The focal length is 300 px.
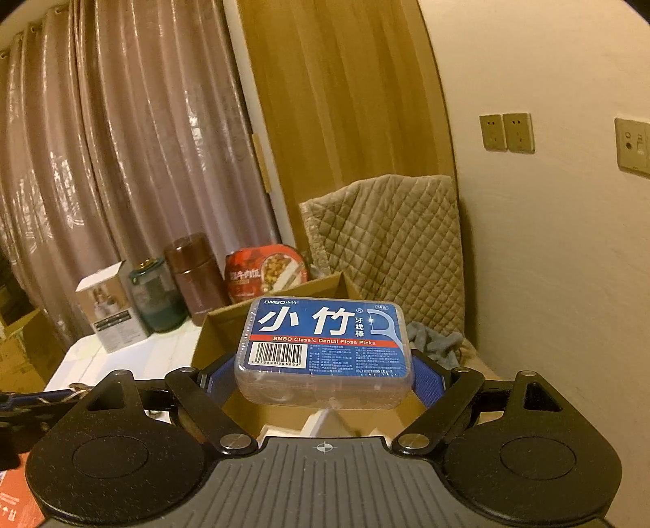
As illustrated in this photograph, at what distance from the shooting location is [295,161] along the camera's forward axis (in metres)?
0.690

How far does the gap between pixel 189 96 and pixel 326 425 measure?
5.009 ft

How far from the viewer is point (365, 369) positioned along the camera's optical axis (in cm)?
11.5

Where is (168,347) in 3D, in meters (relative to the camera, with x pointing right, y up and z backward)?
(-0.346, -0.146, -0.603)

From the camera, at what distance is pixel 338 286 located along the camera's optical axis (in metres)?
0.440

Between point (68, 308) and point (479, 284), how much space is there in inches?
84.41

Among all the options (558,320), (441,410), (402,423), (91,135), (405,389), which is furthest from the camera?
(91,135)

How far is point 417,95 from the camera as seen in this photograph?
68.4 cm

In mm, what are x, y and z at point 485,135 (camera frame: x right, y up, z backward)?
(403, 365, -619)

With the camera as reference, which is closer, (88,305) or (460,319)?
(88,305)

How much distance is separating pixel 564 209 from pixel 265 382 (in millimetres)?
653

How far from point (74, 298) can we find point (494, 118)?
214.9 cm

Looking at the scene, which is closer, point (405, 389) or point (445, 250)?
point (405, 389)

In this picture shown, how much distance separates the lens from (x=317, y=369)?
114 mm

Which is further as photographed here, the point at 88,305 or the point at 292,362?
the point at 88,305

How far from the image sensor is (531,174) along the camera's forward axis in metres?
0.526

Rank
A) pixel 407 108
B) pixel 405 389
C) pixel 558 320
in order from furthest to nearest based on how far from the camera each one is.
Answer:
pixel 407 108, pixel 558 320, pixel 405 389

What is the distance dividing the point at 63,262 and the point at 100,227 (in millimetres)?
363

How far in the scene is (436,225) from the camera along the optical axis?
755 mm

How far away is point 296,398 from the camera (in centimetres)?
11.7

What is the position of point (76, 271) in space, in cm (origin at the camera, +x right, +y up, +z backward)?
(-145.3, 6.2, -134.8)

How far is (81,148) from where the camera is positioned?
3.641 ft

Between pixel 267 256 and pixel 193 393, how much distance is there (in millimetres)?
582
